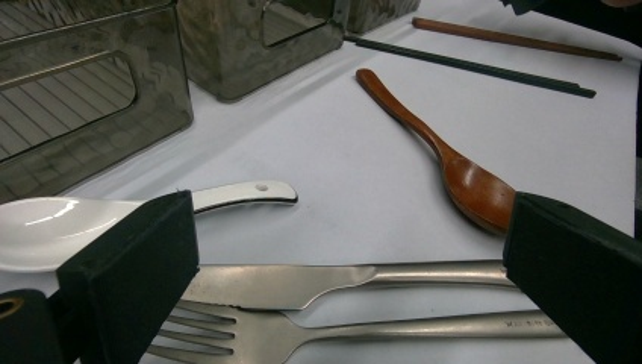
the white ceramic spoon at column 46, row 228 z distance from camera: 14.0 centimetres
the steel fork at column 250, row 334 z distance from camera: 13.3 centimetres
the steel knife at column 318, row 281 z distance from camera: 15.0 centimetres
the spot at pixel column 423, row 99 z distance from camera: 27.5 centimetres
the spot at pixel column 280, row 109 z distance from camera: 24.0 centimetres
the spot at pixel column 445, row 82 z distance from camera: 30.0 centimetres
